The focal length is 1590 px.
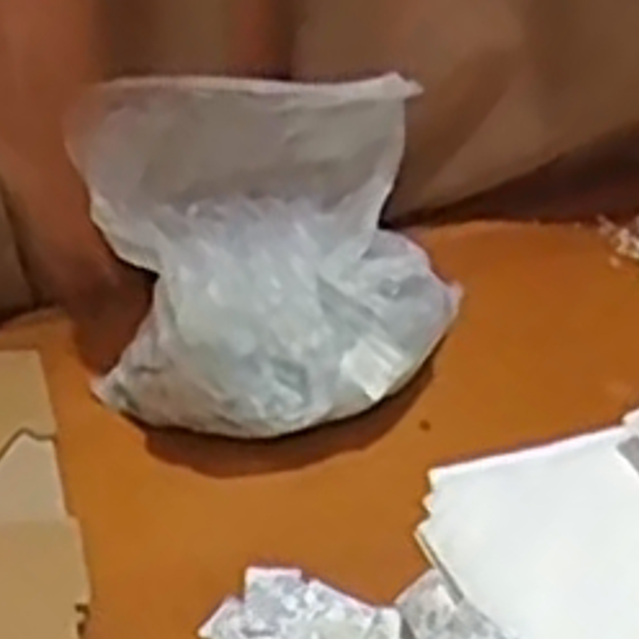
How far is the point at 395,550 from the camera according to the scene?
889mm

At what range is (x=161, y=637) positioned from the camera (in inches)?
32.91

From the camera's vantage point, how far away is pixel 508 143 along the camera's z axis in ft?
3.285

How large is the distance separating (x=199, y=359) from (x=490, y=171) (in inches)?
10.10

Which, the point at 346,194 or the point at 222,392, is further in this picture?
the point at 346,194

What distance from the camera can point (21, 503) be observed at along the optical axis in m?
0.885

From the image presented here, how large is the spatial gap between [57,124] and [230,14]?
0.145m

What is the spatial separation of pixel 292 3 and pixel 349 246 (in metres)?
0.141

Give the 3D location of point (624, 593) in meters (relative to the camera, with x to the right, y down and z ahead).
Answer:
(0.160, 0.145, 0.848)

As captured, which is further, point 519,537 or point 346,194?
point 346,194

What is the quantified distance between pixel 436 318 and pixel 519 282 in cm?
8.2

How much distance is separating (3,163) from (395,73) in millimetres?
228

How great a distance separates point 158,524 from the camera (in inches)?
34.86

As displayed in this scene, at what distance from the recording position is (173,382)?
0.888 m

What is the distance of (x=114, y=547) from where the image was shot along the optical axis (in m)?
0.872

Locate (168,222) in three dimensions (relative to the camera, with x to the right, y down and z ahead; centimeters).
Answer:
(-8.4, -5.4, 89.1)

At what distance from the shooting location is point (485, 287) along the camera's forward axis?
1.006 metres

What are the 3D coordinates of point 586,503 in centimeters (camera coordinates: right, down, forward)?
(14.6, 10.2, 88.9)

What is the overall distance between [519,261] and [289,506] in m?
0.235

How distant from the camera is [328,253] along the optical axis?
0.923 m
